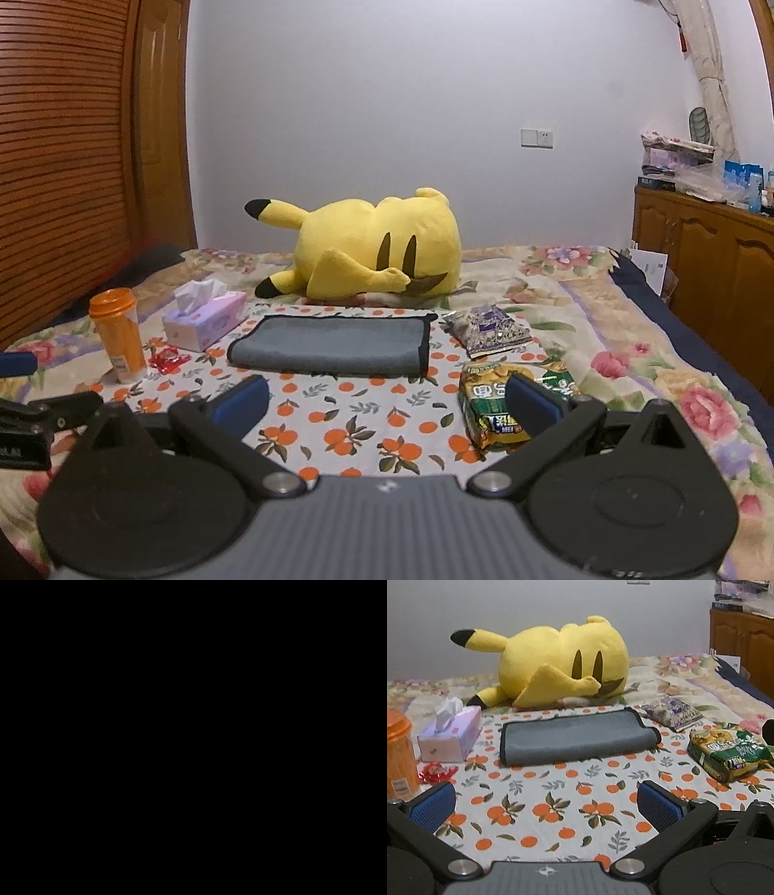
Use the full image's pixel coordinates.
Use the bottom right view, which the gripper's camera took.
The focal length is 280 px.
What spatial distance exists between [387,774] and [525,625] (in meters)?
1.570

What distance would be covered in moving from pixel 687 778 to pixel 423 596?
6.080 ft

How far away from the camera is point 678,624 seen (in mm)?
1859

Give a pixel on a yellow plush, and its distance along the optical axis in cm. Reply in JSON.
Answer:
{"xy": [560, 668], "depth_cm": 76.4}

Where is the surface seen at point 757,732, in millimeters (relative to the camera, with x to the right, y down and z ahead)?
(460, -6, 629)

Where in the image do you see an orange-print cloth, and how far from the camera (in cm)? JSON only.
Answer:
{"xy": [546, 808], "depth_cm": 39.2}

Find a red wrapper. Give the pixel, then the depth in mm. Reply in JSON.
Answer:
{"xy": [434, 771], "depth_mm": 442}

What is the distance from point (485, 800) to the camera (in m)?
0.402

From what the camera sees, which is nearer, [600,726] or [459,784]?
[459,784]

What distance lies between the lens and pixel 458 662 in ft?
5.655

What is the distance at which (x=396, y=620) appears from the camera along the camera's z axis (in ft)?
4.902

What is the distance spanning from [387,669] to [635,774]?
1943 millimetres

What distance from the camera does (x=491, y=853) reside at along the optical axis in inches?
12.22

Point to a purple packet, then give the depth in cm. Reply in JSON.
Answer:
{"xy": [675, 712], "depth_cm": 62.9}

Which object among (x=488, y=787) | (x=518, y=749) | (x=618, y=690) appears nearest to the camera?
(x=488, y=787)

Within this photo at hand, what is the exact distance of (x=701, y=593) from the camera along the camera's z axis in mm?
1771

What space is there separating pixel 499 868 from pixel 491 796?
37.4 centimetres

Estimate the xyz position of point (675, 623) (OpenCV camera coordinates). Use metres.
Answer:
(0.709, -0.804, 1.855)

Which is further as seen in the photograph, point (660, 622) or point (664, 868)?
point (660, 622)

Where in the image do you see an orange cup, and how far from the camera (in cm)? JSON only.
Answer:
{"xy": [389, 750], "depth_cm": 32.7}

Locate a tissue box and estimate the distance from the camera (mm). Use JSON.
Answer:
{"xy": [450, 738], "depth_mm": 474}

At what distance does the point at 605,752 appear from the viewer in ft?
1.697

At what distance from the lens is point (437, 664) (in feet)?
5.573
